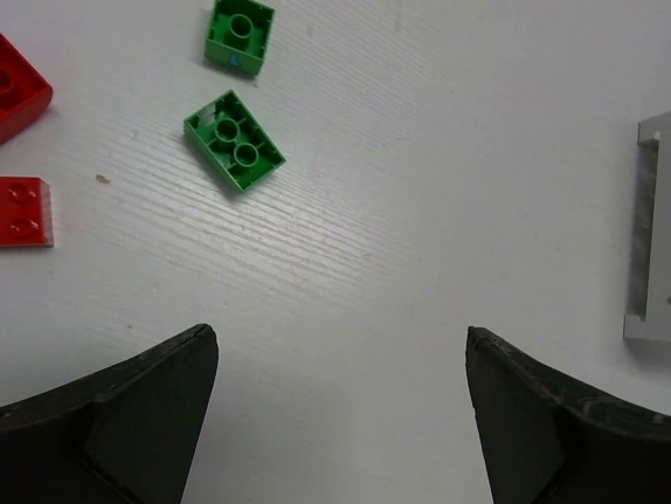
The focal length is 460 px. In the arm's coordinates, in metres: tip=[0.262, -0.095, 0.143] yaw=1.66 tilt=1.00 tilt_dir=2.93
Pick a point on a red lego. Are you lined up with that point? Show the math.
Red lego: pixel (20, 199)
Where the gripper would land, going straight down: (253, 324)
Gap right in the image ≈ -0.113 m
Gap up in the image ≈ 0.060 m
Image right, in the arm's axes = (cos(yaw), sin(yaw)) = (cos(1.66), sin(1.66)) = (-0.089, 0.996)
Image up, in the arm's axes = (-sin(yaw), cos(yaw)) = (-0.996, -0.089)
Move = gap right × image right + gap up × image up = -0.113 × (-0.089, 0.996) + 0.060 × (-0.996, -0.089) = (-0.050, -0.118) m
Target = tip + move = (0.262, -0.095) + (-0.050, -0.118) = (0.212, -0.213) m
Length of the move = √((-0.050)² + (-0.118)²) = 0.128 m
Lined up (within 0.02 m)? 0.128 ≥ 0.02, so no
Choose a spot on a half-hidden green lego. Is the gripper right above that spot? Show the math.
Half-hidden green lego: pixel (226, 133)
Where the gripper would land, going straight down: (253, 324)
Gap right in the image ≈ -0.020 m
Gap up in the image ≈ 0.106 m
Image right, in the arm's axes = (cos(yaw), sin(yaw)) = (cos(1.66), sin(1.66)) = (-0.089, 0.996)
Image up, in the arm's axes = (-sin(yaw), cos(yaw)) = (-0.996, -0.089)
Move = gap right × image right + gap up × image up = -0.020 × (-0.089, 0.996) + 0.106 × (-0.996, -0.089) = (-0.104, -0.029) m
Target = tip + move = (0.262, -0.095) + (-0.104, -0.029) = (0.158, -0.124) m
Length of the move = √((-0.104)² + (-0.029)²) = 0.108 m
Lined up (within 0.02 m)? 0.108 ≥ 0.02, so no
